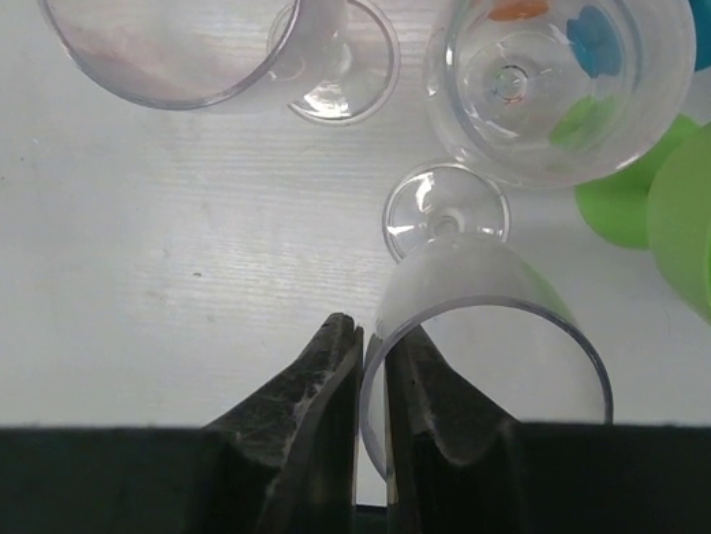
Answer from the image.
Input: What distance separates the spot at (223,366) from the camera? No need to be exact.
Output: 14 in
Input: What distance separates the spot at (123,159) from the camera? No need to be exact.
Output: 13 in
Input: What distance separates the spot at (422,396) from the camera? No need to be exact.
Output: 4 in
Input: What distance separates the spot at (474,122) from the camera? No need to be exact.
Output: 6 in
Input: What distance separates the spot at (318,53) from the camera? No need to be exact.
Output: 6 in
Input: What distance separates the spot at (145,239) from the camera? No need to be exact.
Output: 14 in
